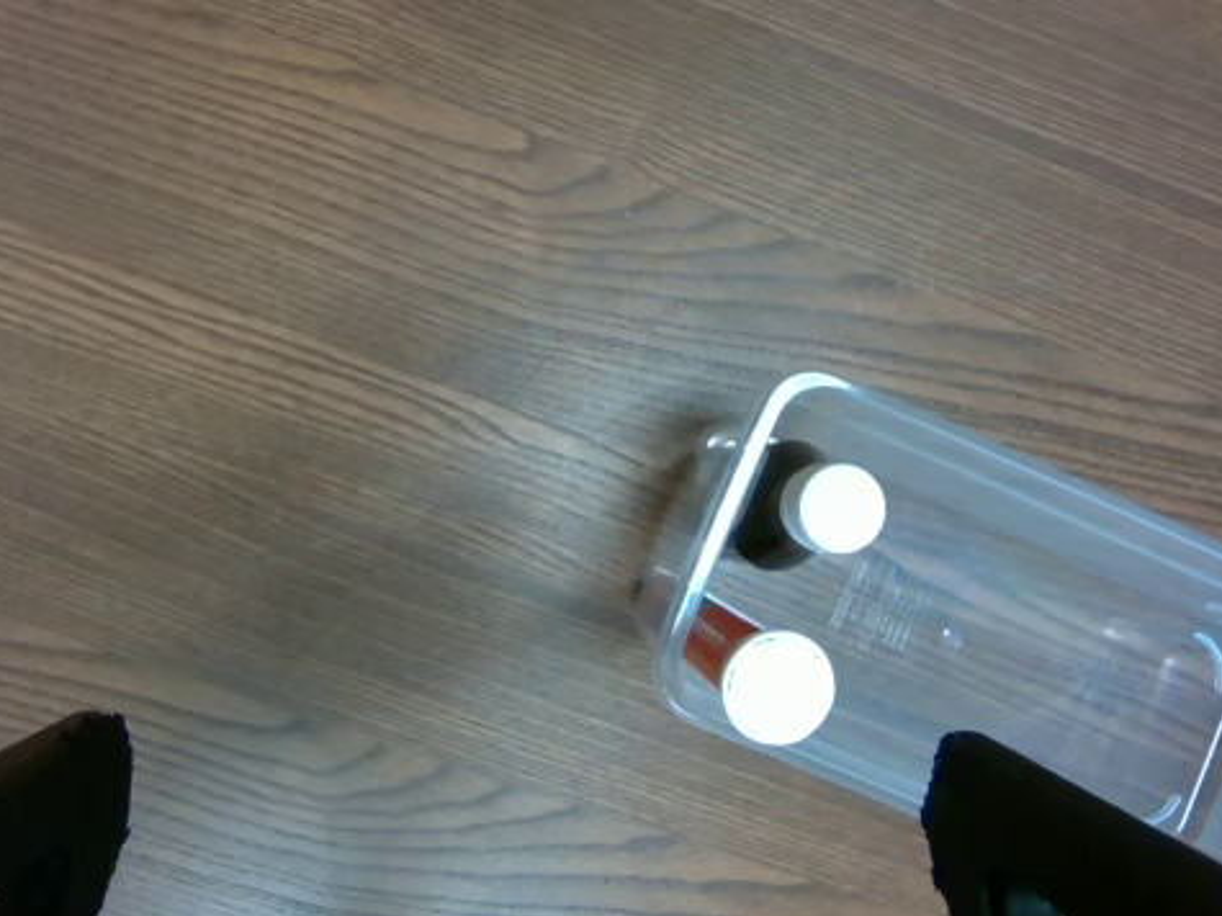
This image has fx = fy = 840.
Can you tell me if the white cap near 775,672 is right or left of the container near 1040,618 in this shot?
Left

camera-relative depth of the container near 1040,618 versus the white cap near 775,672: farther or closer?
Farther

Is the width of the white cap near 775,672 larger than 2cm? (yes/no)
Yes

